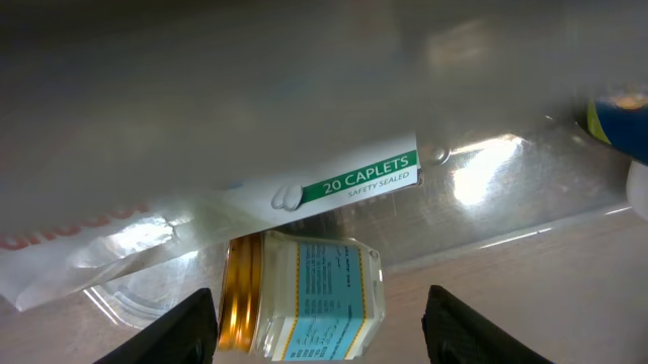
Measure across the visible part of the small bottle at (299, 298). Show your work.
Physical size ≈ 5.2 cm
Endpoints: (221, 291), (384, 306)
Apparent size = sqrt((384 - 221)^2 + (306 - 291)^2) = 164 px
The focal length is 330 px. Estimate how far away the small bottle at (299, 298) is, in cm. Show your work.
Distance = focal length * physical size / apparent size = 330 * 5.2 / 164 = 10.5 cm
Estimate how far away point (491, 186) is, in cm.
13.3
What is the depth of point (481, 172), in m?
0.129
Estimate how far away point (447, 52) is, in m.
0.103
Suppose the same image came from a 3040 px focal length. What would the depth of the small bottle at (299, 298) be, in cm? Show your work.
Distance = focal length * physical size / apparent size = 3040 * 5.2 / 164 = 96.4 cm
